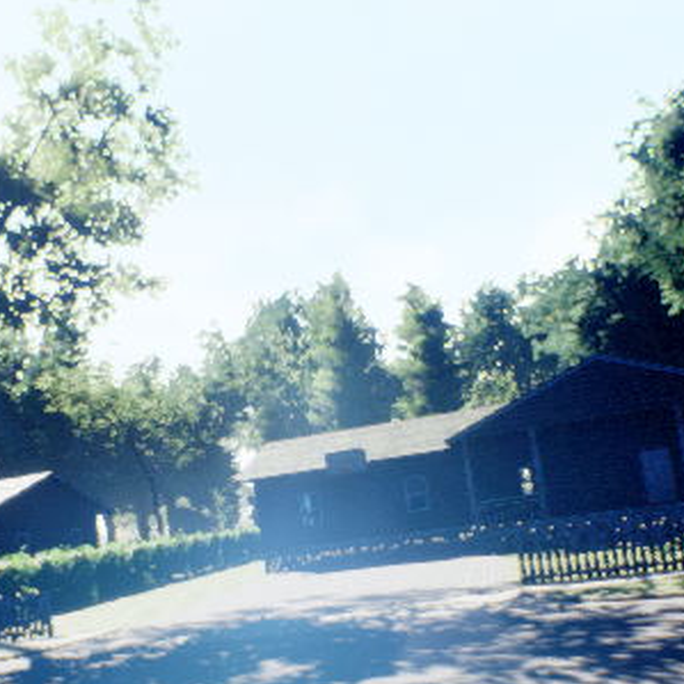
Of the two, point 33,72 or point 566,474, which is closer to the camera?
point 33,72

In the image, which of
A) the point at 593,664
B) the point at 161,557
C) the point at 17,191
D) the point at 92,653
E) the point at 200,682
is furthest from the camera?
the point at 161,557

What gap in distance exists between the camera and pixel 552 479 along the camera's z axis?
3172 cm

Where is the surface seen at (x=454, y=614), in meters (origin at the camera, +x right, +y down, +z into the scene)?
(2.13, 5.19, 13.31)

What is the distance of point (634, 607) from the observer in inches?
465

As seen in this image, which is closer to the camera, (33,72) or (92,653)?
(92,653)

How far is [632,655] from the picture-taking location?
8.56 meters

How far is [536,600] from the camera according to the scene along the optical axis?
1368 cm

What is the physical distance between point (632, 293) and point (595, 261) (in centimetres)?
286

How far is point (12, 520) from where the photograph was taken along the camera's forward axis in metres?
34.7

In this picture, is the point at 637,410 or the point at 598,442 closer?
the point at 637,410

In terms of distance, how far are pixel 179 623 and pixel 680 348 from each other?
36.8 metres

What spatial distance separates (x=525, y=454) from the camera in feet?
106

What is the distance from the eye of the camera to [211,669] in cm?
1093

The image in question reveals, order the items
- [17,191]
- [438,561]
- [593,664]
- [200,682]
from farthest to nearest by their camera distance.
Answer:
[438,561], [17,191], [200,682], [593,664]

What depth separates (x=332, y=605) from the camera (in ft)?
57.5

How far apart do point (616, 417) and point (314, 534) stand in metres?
14.0

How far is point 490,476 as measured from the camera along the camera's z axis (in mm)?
32228

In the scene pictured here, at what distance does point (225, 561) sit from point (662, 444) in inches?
1121

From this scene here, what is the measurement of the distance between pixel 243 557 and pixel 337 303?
30430mm

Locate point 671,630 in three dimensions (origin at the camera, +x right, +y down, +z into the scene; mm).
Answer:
(4497, 3971, 9732)

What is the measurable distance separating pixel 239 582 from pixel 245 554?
21710mm

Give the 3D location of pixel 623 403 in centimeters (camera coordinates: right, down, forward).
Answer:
(1010, 245, 2711)
